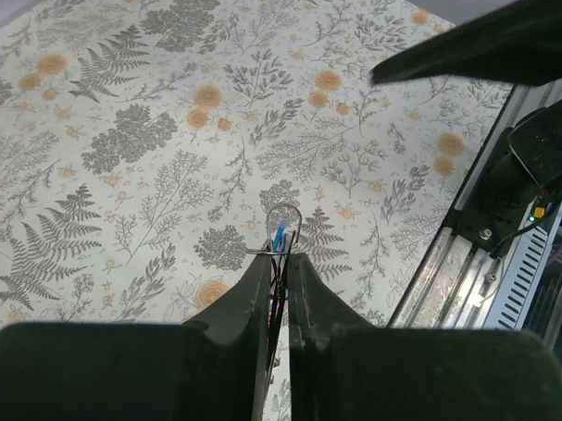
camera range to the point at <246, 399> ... 61 millimeters
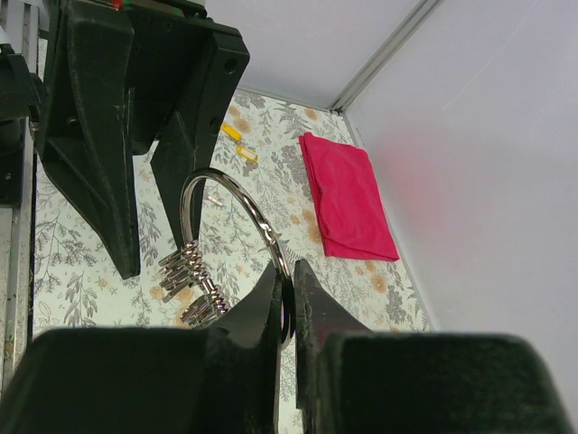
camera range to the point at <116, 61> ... 140 millimeters
